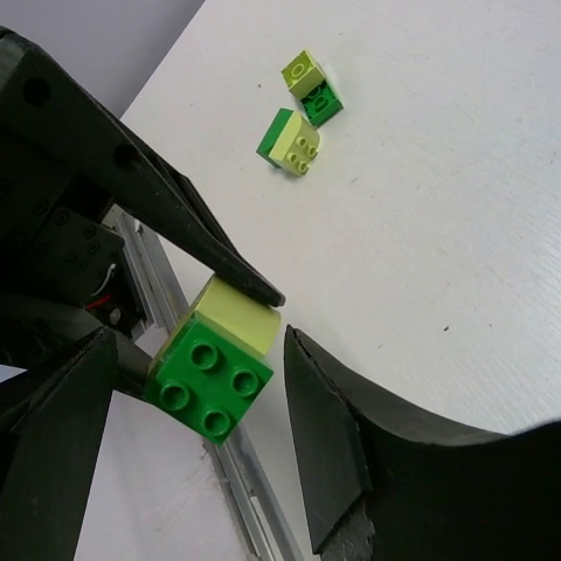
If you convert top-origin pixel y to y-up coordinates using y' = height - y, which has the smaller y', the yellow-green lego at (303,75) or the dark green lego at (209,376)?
the dark green lego
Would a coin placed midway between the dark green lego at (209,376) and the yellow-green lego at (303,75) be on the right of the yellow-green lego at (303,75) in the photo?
no
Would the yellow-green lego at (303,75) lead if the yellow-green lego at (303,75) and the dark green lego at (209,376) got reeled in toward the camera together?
no
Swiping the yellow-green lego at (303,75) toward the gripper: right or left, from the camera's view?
left
